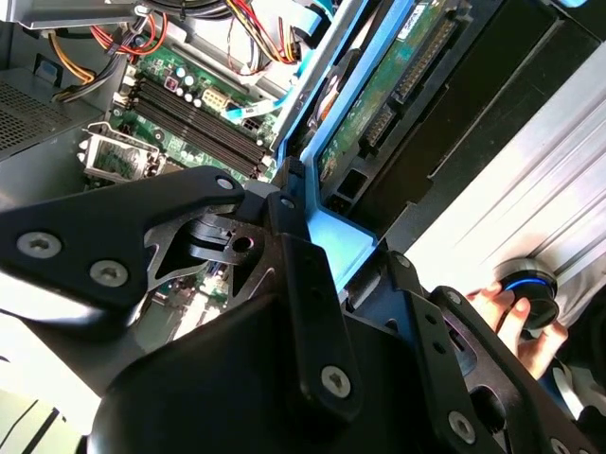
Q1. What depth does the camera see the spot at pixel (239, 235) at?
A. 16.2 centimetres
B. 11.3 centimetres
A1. B. 11.3 centimetres

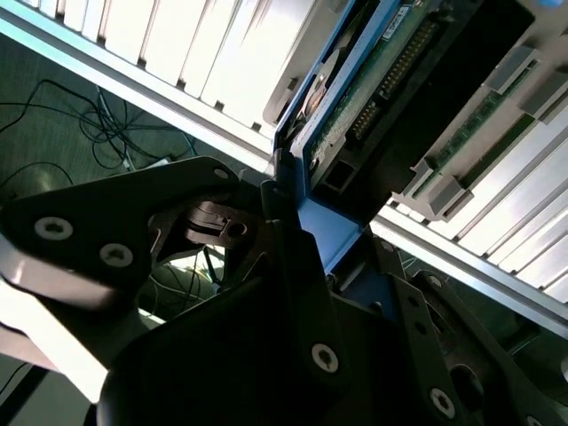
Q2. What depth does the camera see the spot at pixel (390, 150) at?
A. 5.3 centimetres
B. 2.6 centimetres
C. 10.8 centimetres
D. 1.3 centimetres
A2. C. 10.8 centimetres

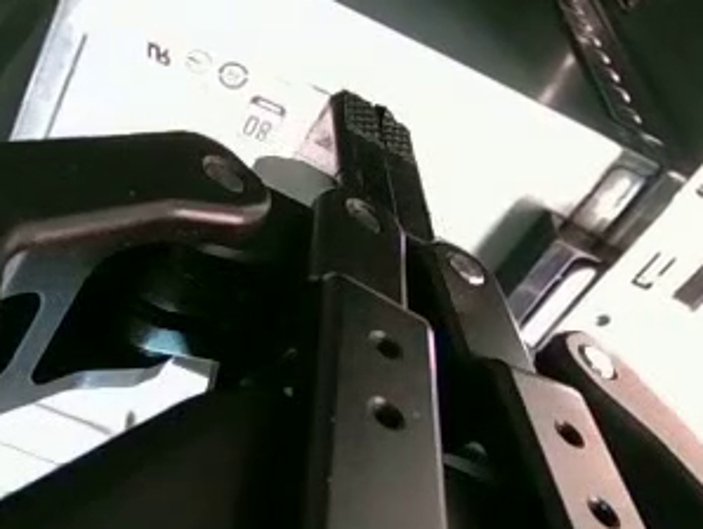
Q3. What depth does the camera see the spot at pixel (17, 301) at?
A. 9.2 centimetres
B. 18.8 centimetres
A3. A. 9.2 centimetres

